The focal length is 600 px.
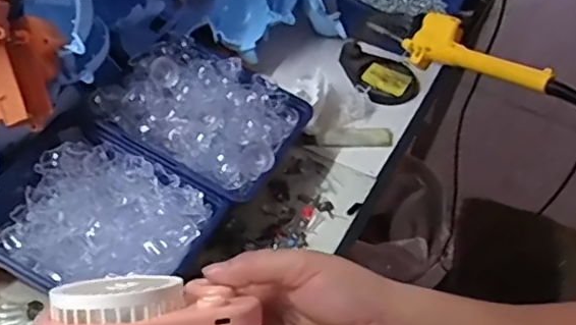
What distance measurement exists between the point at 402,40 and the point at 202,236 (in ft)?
0.974

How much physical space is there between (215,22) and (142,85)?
17.2 cm

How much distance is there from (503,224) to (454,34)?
2.140 ft

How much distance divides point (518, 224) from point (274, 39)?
656mm

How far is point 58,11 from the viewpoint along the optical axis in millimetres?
479

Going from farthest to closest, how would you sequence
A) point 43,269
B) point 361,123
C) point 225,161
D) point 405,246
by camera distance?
point 405,246, point 361,123, point 225,161, point 43,269

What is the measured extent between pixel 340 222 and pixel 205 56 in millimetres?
206

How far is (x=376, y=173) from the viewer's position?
0.593 metres

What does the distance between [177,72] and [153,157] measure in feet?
0.270

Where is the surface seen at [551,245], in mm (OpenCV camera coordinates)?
(485, 155, 1137)

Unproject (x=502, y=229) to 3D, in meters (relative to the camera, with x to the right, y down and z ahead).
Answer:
(0.396, 0.127, 1.135)

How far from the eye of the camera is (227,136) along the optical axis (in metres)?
0.501

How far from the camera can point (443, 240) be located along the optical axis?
106.5 cm

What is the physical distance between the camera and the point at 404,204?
1062 millimetres

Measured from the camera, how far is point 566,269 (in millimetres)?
1160

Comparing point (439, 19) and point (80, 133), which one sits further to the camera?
point (439, 19)

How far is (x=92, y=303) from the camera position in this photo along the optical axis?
28.7 centimetres

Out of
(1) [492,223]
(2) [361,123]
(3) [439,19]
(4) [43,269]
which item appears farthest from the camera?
(1) [492,223]

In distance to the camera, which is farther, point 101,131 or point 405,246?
point 405,246

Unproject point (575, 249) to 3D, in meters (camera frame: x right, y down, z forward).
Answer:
(0.528, 0.162, 1.134)

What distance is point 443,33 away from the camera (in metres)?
0.570

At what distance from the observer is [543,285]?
1174 mm

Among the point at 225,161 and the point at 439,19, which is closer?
the point at 225,161
